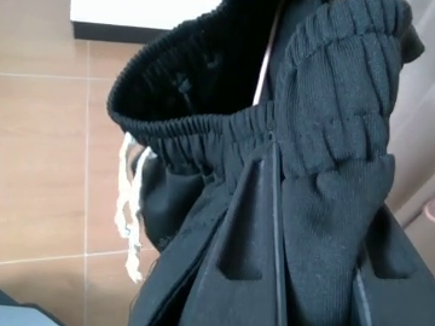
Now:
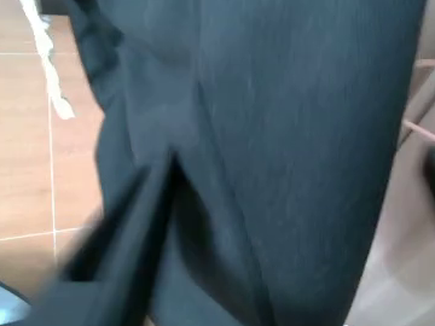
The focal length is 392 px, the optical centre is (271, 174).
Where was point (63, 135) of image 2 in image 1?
[98, 160]
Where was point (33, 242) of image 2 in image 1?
[66, 263]
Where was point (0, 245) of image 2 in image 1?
[35, 265]
